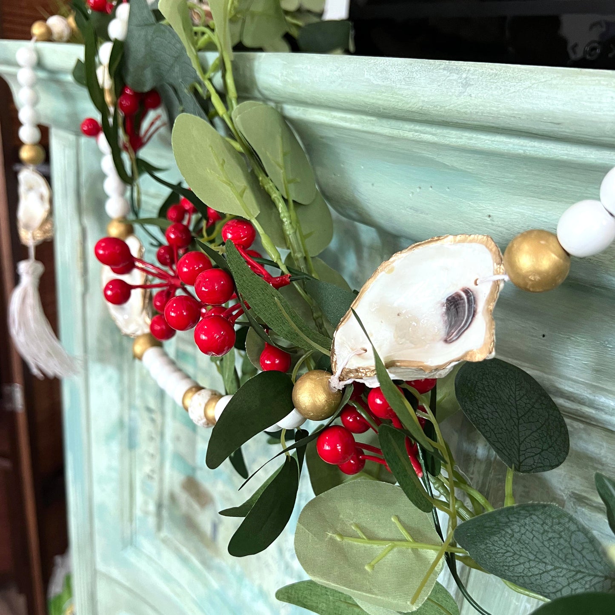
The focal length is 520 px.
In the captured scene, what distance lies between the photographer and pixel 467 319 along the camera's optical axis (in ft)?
0.74

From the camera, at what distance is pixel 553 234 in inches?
8.5

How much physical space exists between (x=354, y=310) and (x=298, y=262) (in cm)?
11

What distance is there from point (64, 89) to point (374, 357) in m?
0.46

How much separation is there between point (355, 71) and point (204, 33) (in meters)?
0.19

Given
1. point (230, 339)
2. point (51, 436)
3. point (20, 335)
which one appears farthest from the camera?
point (51, 436)

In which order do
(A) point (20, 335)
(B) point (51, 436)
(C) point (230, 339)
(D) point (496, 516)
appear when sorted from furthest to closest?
(B) point (51, 436) → (A) point (20, 335) → (C) point (230, 339) → (D) point (496, 516)

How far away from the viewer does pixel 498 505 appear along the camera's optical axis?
1.13 feet

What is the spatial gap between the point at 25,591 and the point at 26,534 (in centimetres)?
12

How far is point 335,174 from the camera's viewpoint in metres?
0.32

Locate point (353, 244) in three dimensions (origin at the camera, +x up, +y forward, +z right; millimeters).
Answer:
(46, 375, 34)

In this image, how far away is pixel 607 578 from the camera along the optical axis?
0.75 ft

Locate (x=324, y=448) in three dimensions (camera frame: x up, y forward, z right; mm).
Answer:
(-76, 278, 9)

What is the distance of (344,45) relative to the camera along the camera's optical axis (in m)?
0.41

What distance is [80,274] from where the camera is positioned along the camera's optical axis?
0.67 metres

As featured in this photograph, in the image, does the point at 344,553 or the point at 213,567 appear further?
the point at 213,567

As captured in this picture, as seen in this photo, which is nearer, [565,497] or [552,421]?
[552,421]

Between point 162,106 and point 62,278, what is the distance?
1.24ft

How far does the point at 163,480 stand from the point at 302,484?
0.29 meters

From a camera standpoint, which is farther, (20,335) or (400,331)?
(20,335)

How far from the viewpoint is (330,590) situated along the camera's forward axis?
341 millimetres

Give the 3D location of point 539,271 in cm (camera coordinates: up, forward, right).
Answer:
(1, 21, 9)

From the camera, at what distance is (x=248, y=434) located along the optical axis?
27 centimetres
